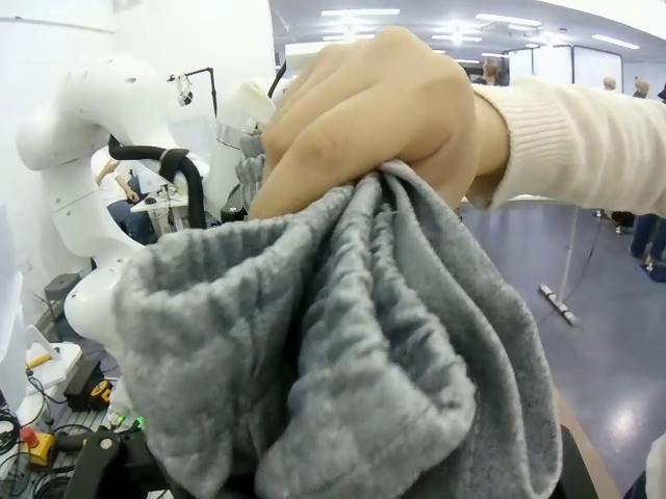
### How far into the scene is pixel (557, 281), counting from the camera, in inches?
98.7in.

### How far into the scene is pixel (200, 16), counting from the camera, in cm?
320.7cm.

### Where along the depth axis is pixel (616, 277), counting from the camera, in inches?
95.5in.

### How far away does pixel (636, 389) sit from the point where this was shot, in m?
1.442m.

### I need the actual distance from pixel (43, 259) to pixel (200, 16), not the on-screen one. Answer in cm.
284.0cm.

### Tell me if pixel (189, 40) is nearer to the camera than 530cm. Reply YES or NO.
YES.

